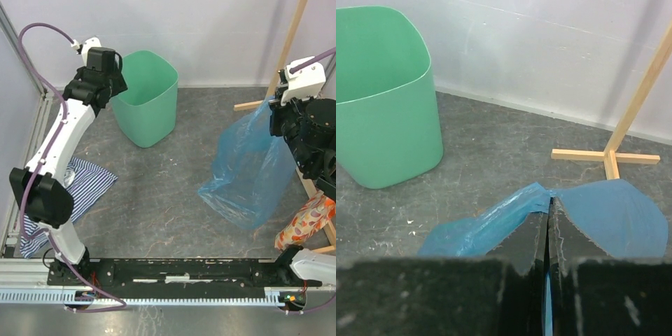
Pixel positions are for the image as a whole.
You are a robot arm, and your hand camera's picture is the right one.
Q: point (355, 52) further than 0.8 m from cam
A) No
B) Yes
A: A
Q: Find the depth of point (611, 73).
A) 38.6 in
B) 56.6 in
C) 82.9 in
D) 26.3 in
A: D
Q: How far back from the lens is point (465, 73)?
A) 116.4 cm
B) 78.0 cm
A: B
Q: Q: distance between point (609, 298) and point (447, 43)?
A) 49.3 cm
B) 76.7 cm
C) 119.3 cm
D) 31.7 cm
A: B
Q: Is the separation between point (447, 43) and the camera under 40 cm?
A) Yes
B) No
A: B
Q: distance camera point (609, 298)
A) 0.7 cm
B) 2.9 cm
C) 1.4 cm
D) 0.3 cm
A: B
